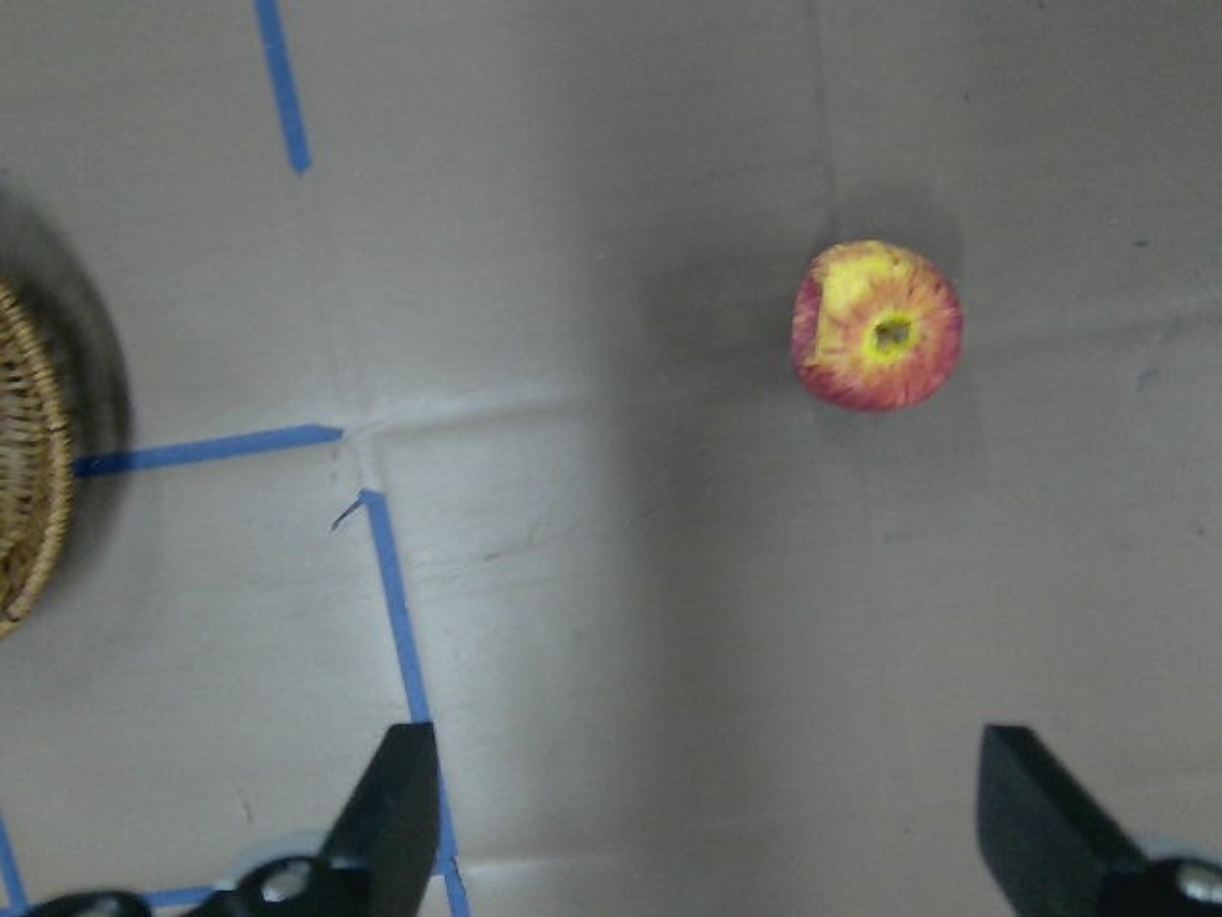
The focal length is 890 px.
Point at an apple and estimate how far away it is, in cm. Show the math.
Pixel: (875, 314)
Endpoints: (793, 325), (961, 325)
Size in pixels = 961 - 793 = 168 px
True size ≈ 6.6 cm
Depth = focal length × true size / size in pixels = 890 × 6.6 / 168 = 35.0 cm
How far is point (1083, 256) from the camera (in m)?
0.409
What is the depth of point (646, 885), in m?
0.478
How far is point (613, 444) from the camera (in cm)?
42.8
